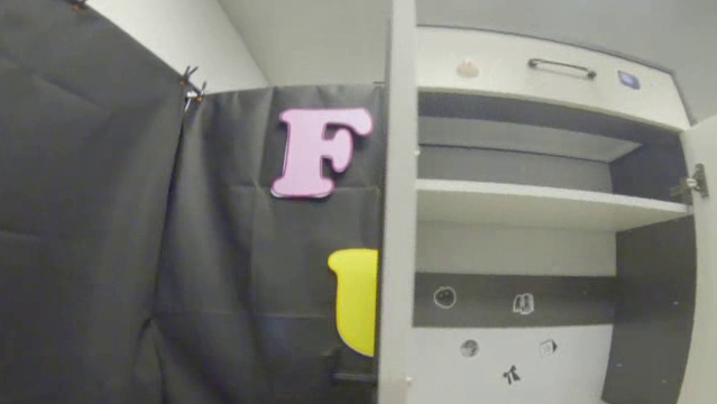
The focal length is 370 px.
Q: How far from the camera would you say the handle located at [560, 65] is? Roughly is fine.
A: Approximately 0.51 meters
Q: depth from camera for the white shoe cabinet located at [539, 207]
Roughly is fine.
A: Approximately 0.52 meters
Q: For this image, is the spot at pixel [219, 364] less than 2 meters away from the camera?
A: Yep
Q: What's the length of the vector from the white shoe cabinet located at [539, 207] to the handle located at [560, 65]? Roughly is fine.
A: Approximately 0.29 meters
Q: How much distance lies between the spot at pixel [178, 262] and the spot at pixel [183, 110], point to point? Roughly is fine.
A: Approximately 0.63 meters
